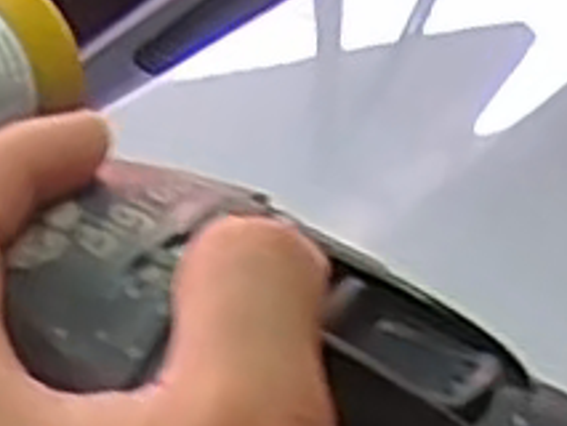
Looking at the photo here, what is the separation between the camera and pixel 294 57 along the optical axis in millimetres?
1254

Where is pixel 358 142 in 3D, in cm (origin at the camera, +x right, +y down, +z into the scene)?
(6.7, -6.4, 139.7)

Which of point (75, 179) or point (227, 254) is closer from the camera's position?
point (227, 254)

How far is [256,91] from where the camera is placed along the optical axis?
1284 millimetres

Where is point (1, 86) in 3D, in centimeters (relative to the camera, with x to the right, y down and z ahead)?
(-10.8, -4.9, 57.1)

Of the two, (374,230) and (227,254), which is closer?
(227,254)

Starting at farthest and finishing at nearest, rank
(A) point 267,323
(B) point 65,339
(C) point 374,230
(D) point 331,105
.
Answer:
1. (C) point 374,230
2. (D) point 331,105
3. (B) point 65,339
4. (A) point 267,323

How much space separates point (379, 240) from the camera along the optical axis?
159.5cm

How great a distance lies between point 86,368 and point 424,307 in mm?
63

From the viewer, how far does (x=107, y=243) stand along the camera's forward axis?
0.937 ft

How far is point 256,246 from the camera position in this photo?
248mm

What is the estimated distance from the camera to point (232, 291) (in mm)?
244

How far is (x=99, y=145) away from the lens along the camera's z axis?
0.301m

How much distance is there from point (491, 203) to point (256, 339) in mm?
1428

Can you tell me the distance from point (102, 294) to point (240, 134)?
1049mm

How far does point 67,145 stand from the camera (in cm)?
29.5

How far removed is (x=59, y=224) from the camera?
0.292 m

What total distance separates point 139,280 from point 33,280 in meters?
0.021

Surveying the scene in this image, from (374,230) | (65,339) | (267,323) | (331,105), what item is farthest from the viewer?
(374,230)

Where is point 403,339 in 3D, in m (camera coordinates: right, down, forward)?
(0.021, 0.023, 0.279)

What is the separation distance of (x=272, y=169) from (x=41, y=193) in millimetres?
1090

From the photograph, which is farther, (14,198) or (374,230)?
(374,230)

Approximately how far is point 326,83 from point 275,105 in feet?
0.153
